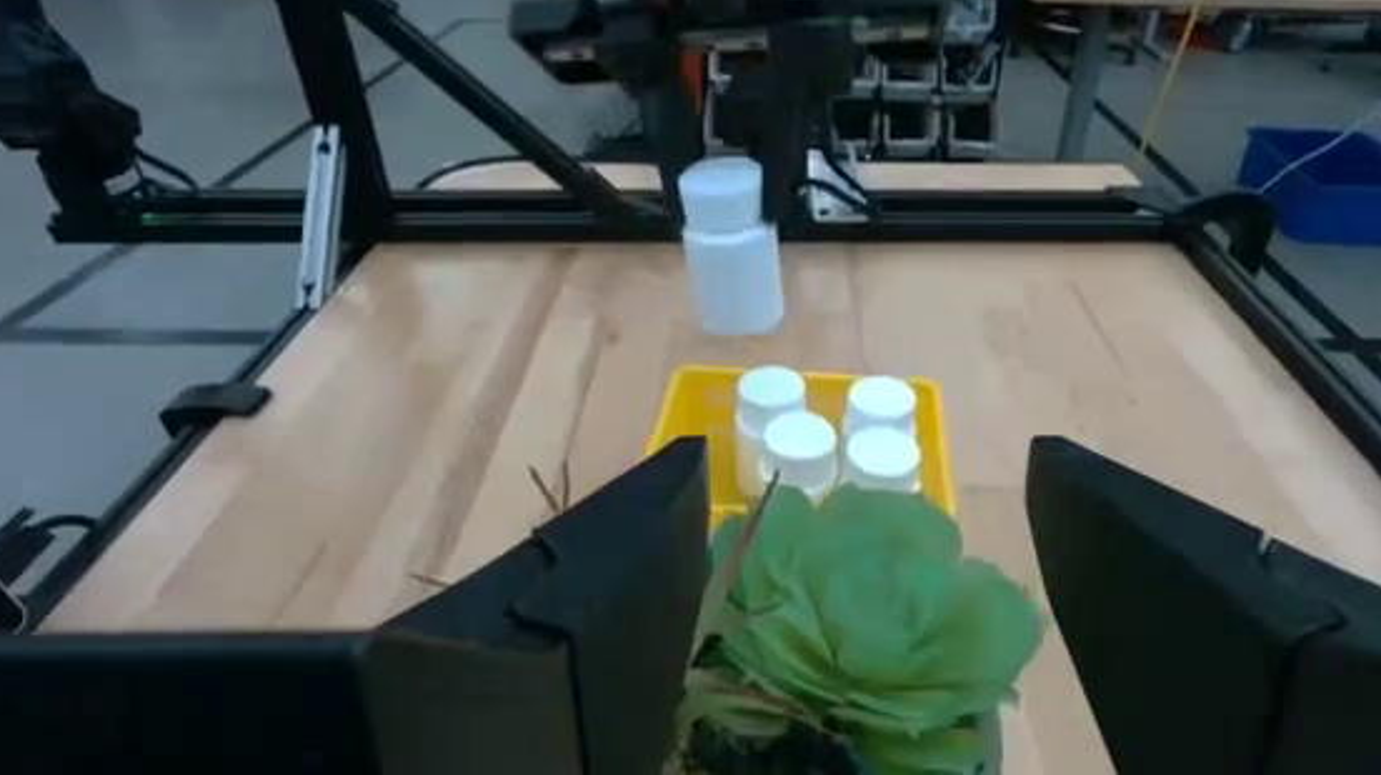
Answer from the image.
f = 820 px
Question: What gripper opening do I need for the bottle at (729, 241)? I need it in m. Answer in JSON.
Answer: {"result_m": 0.038}

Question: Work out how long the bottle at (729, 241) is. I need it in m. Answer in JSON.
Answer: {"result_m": 0.076}

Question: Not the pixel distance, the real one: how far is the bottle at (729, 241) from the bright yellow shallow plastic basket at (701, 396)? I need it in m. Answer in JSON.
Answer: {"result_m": 0.161}

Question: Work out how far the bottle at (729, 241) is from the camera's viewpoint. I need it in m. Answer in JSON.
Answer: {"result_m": 0.331}

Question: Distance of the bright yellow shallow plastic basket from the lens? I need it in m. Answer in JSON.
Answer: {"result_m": 0.472}

